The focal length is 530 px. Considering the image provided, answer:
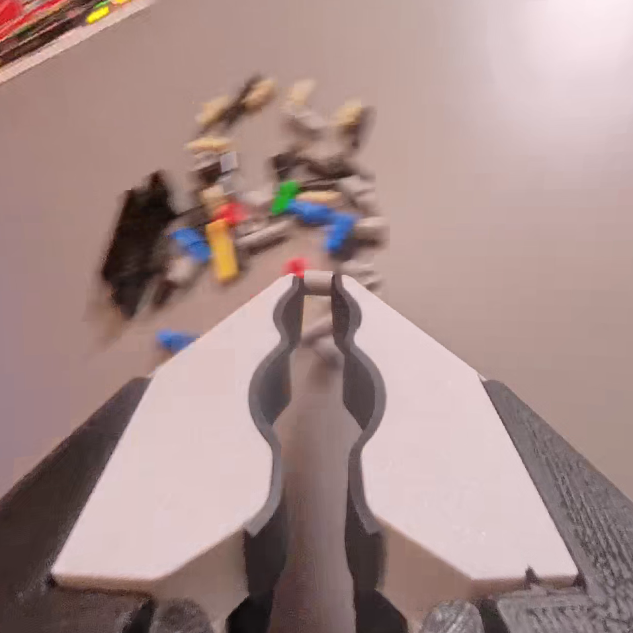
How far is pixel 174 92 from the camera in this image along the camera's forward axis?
22.3 centimetres

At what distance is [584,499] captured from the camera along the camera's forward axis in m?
0.073

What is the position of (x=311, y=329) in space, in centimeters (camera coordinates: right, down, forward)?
(-0.1, 0.5, 17.2)

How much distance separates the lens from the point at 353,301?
0.118 metres

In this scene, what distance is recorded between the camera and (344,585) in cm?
14.8

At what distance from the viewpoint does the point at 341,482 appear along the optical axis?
0.519ft

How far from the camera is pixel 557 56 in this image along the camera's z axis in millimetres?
198

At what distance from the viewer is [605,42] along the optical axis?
197 mm

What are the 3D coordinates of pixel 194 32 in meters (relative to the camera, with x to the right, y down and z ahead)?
(-0.052, -0.121, 0.233)

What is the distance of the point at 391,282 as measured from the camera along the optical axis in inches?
7.01

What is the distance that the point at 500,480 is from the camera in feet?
0.249
